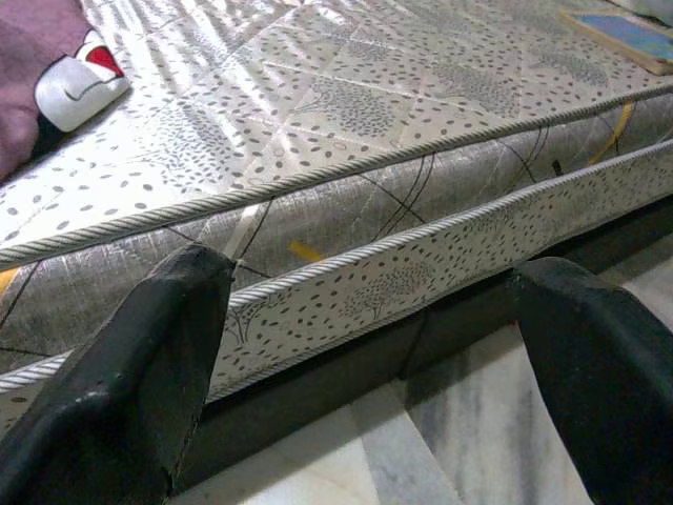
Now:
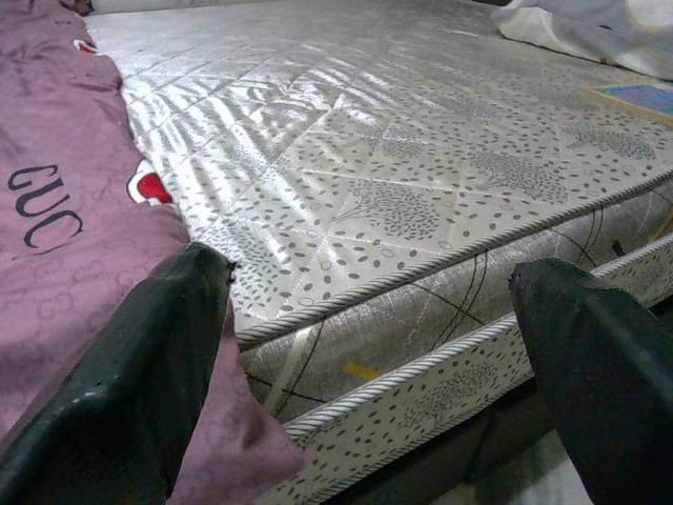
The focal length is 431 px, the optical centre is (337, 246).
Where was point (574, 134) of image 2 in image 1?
[538, 55]
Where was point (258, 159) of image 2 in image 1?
[218, 47]
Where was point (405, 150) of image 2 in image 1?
[370, 53]
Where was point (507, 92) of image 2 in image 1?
[483, 7]
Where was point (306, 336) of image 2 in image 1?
[254, 212]
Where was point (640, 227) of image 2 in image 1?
[581, 150]
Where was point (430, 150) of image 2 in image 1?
[395, 56]
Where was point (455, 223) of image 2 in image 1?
[409, 125]
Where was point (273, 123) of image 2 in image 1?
[238, 12]
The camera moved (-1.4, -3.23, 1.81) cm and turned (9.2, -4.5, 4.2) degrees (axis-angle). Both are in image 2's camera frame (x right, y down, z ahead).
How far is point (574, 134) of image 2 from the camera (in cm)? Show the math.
Same point in image 1: (538, 55)
Lens distortion: small
Without the rotation = (538, 55) rotated by (-9.2, 4.5, -4.2) degrees = (555, 113)
Parallax in y = 113 − 134 = -21 px
Pixels from centre = 113 − 246 = -133 px
Depth = (focal length × move down − pixels from centre × move ahead) ÷ parallax = (431 × (-3.23) − (-133) × 1.81) ÷ (-21) = (-1392.13 − (-240.73)) ÷ (-21) = -1151.4 ÷ (-21) = 54.8 cm
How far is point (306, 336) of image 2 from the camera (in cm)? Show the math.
Same point in image 1: (254, 212)
Lens distortion: small
Without the rotation = (254, 212) rotated by (-9.2, 4.5, -4.2) degrees = (289, 286)
Parallax in y = 286 − 336 = -50 px
Pixels from centre = 286 − 246 = 40 px
Depth = (focal length × move down − pixels from centre × move ahead) ÷ parallax = (431 × (-3.23) − 40 × 1.81) ÷ (-50) = (-1392.13 − 72.4) ÷ (-50) = -1464.53 ÷ (-50) = 29.3 cm
